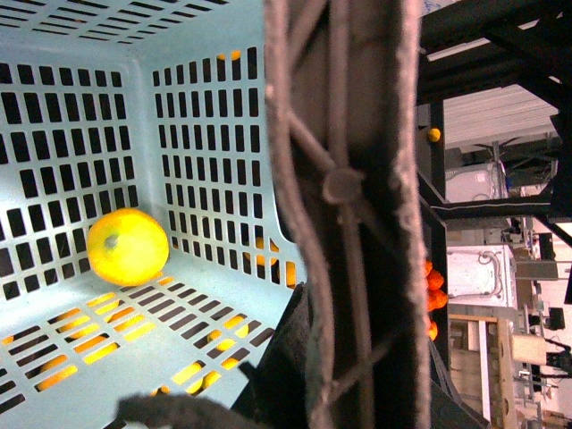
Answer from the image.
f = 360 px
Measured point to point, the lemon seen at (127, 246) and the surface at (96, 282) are 5.9 cm apart.
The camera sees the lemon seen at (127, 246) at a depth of 29.3 cm.
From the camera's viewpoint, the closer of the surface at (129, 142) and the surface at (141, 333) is the surface at (141, 333).
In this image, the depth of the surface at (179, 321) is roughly 28.4 cm.
